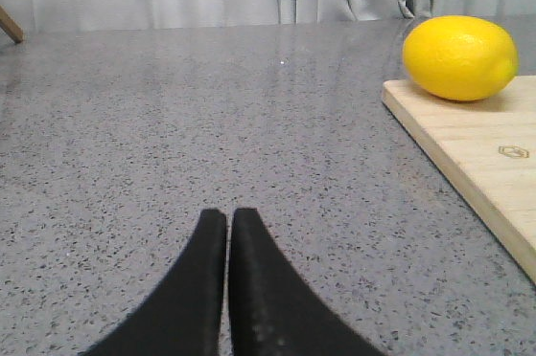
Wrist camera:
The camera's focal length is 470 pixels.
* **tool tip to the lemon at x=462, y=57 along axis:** 23.0 centimetres
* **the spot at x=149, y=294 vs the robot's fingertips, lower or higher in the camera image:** Lower
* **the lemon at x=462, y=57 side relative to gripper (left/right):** Right
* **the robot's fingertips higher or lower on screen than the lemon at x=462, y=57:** Lower
